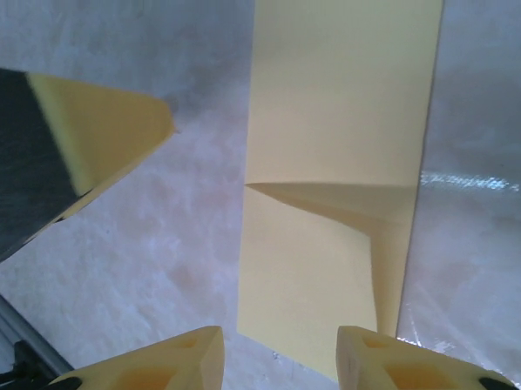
The separation between the fingertips and the paper @ x=341, y=131 measures 4.1 inches.
